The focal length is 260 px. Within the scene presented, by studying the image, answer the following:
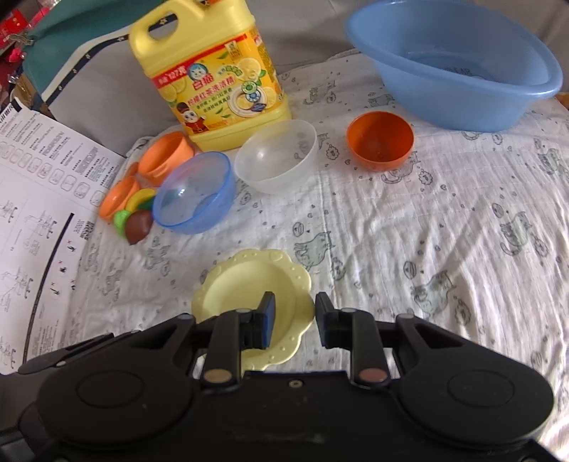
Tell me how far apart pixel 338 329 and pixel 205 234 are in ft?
0.718

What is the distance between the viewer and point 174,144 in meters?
0.387

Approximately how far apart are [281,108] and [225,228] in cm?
16.4

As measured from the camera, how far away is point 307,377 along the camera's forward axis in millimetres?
57

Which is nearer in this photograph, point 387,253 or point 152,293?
point 387,253

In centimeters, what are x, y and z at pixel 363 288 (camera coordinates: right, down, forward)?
(5.4, 4.2, 19.8)

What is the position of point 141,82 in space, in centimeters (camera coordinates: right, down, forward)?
(-30.2, -30.0, 39.4)

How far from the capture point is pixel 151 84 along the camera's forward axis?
1.307ft

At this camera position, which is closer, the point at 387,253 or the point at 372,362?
the point at 372,362

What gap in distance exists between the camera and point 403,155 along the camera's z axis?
212mm

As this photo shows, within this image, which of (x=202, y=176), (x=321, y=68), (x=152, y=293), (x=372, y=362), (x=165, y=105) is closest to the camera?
(x=372, y=362)

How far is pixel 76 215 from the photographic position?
42.2 cm

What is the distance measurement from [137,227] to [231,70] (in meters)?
0.231

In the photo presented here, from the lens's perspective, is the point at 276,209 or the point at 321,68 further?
the point at 321,68

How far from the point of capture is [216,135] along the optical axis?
32.5cm

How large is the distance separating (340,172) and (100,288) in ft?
1.186

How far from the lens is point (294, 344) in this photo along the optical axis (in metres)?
0.139

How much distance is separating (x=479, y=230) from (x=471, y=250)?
0.022 meters

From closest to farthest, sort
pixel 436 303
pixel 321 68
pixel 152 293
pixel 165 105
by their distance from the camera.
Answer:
pixel 436 303, pixel 152 293, pixel 321 68, pixel 165 105

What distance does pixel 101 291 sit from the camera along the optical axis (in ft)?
0.983

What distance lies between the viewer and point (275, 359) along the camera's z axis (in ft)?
0.450

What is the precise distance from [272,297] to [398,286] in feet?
0.352

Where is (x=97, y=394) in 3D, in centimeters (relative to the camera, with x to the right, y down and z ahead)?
(-4.5, 3.6, 3.9)
